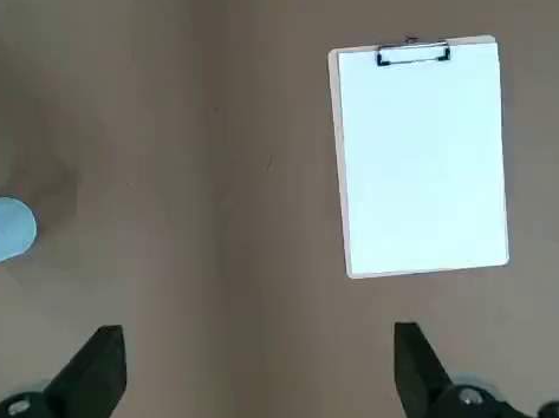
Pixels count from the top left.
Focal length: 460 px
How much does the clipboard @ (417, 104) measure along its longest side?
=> Roughly 31.4cm
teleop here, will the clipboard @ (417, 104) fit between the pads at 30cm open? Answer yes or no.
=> Yes
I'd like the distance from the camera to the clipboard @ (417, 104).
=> Roughly 61.1cm
